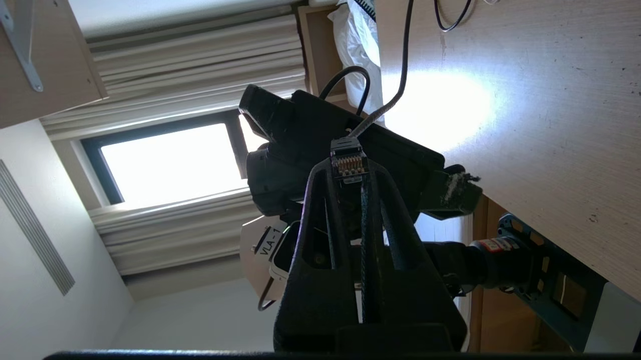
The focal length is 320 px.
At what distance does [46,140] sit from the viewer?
2531 millimetres

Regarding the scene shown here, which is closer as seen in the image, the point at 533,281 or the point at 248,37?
the point at 533,281

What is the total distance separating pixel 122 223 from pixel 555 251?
128.74 inches

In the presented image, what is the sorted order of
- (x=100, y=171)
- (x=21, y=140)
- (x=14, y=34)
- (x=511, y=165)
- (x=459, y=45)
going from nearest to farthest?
1. (x=511, y=165)
2. (x=459, y=45)
3. (x=14, y=34)
4. (x=21, y=140)
5. (x=100, y=171)

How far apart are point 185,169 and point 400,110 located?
2520 millimetres

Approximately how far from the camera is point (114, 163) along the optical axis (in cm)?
287.9

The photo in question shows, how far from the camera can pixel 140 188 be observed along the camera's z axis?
2.99 metres

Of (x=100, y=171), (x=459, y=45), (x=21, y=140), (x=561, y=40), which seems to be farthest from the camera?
(x=100, y=171)

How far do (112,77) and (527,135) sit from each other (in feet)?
9.41

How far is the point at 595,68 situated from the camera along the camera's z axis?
343mm

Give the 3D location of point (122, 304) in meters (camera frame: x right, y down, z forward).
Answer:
(-1.887, 1.157, 2.974)

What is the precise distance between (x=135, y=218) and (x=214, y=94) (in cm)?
136.5

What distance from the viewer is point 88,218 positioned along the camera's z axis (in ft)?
9.15

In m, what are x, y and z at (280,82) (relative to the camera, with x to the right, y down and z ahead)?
(-0.355, -0.804, 2.636)

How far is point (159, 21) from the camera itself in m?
2.27

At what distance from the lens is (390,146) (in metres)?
0.21

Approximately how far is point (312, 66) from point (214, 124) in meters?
1.04

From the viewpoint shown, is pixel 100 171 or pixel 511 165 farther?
pixel 100 171

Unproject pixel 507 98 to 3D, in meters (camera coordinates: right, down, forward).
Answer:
(0.282, -0.127, 0.493)

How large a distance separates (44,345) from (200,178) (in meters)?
1.60

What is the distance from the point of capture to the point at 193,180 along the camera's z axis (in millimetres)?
3020

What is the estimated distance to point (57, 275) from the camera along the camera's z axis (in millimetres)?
2327
